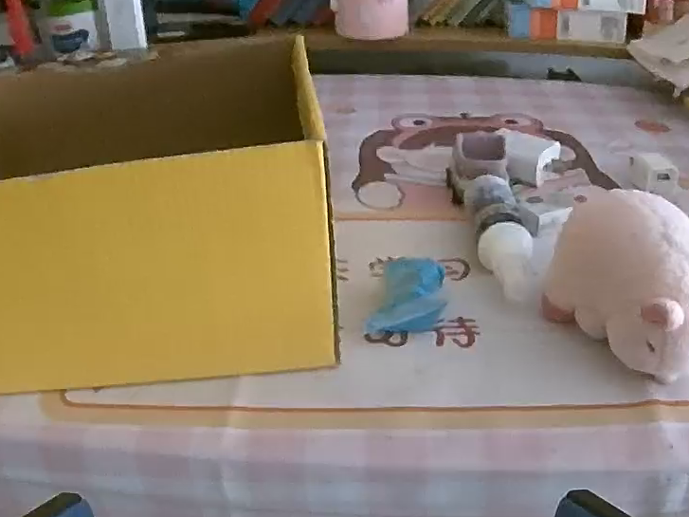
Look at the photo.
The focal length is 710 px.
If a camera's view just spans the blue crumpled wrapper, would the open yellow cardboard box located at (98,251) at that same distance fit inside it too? No.
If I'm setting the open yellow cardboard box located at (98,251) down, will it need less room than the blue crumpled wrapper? No.
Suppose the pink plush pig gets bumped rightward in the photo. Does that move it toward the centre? No.
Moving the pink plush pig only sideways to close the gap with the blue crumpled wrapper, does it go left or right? Left.
